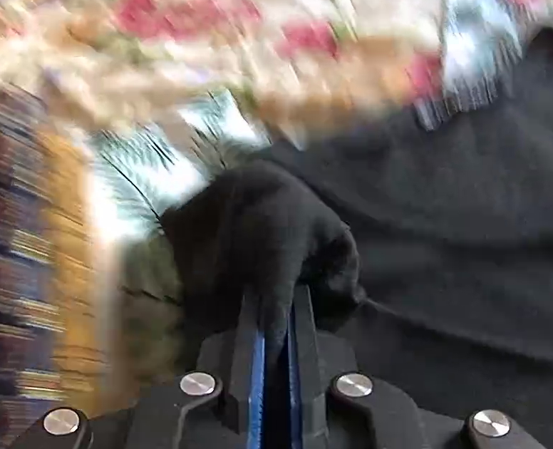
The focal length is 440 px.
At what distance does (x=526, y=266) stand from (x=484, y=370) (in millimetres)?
44

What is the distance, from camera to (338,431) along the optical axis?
0.069 meters

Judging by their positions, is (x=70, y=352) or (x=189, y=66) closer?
(x=70, y=352)

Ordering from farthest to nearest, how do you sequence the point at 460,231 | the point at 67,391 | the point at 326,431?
1. the point at 460,231
2. the point at 67,391
3. the point at 326,431

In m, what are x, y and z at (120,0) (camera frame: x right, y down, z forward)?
(-0.303, -0.428, 0.732)

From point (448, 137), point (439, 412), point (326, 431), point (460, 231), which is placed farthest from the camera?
point (448, 137)

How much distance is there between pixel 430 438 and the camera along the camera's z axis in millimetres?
66

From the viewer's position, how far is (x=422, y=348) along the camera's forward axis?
14.1 centimetres

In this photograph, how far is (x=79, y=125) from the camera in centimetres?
55.6

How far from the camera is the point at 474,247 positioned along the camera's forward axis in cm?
15.5

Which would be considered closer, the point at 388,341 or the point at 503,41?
the point at 388,341

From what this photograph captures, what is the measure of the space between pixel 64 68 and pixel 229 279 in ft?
2.183

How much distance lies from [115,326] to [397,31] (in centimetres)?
58.6

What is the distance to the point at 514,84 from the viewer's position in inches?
7.49

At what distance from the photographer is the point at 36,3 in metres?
0.776

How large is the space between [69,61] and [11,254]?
2.213ft

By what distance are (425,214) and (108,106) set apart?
0.516 meters

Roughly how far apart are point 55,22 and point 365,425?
916 mm

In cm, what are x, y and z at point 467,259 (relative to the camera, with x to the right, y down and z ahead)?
(7.2, 1.4, 15.4)

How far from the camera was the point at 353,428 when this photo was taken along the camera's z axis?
70 millimetres

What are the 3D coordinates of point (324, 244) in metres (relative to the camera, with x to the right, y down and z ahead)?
(0.016, 0.006, 0.143)

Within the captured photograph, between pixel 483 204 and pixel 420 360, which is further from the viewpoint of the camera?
pixel 483 204

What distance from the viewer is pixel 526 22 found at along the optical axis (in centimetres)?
56.1
